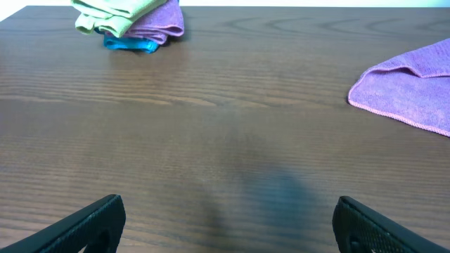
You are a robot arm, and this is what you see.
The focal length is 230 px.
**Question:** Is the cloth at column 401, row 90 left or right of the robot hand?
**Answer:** Right

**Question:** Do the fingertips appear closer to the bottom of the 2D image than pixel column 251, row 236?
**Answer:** No

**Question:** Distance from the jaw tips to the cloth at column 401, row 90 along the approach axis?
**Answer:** Roughly 250 mm

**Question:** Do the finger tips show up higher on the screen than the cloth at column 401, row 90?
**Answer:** No

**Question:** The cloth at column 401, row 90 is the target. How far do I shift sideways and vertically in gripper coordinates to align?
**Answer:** 254 mm right and 25 mm down

